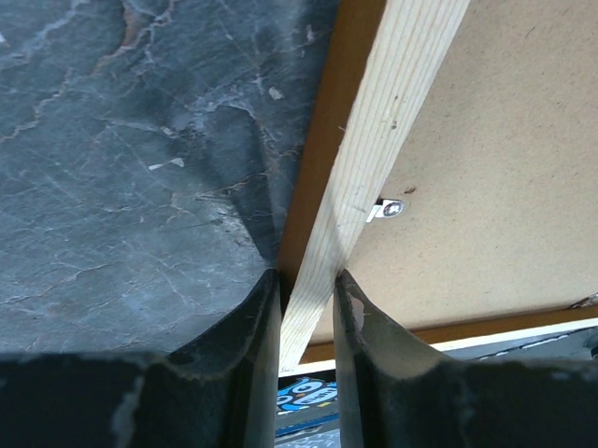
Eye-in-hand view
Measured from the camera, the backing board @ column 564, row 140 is 12.0 cm away.
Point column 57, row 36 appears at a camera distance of 7.6 cm.
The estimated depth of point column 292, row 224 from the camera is 12.8 cm.
